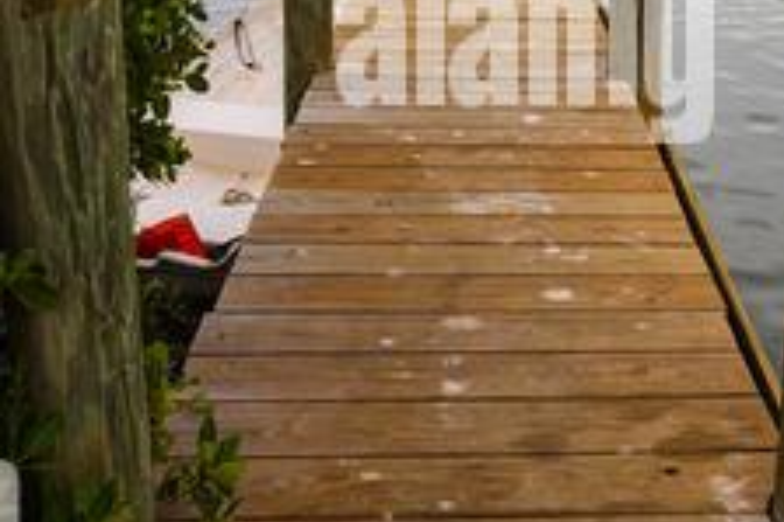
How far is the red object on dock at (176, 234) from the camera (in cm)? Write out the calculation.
Endpoints: (135, 246), (206, 245)
Real size ≈ 33.5 cm
Size in the image = √((206 - 135)² + (246 - 245)²) = 71 px
Focal length ≈ 1250 px
Depth = focal length · real size / size in the image = 1250 · 33.5 / 71 = 589.8 cm
